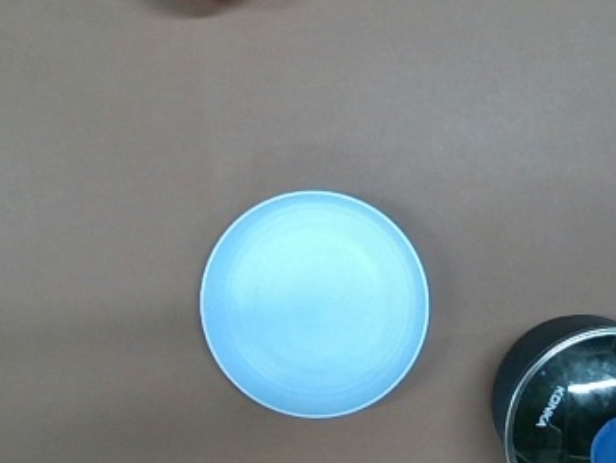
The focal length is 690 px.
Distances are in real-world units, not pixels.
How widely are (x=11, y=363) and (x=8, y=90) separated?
0.244 m

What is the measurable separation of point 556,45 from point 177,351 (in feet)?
1.408

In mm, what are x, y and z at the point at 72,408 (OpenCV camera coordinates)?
(-219, 165, 645)

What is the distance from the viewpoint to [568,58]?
59.6cm

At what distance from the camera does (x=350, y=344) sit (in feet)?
2.037

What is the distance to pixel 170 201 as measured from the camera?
2.073ft

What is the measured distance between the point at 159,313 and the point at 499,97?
357mm

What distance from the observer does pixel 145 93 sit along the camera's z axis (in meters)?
0.628

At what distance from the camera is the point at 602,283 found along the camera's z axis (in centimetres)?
60.3

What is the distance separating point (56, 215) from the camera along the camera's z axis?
0.639 meters

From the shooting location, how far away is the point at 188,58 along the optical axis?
0.624 metres

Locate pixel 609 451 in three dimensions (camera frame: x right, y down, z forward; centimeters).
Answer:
(23.0, 16.7, 49.6)

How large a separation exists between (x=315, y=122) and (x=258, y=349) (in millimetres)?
207

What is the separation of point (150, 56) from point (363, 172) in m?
0.208

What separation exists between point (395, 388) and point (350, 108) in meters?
0.254

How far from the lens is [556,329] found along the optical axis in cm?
57.6

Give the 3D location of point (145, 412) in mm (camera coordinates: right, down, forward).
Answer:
(-151, 168, 641)

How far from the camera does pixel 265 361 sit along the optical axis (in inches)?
24.51
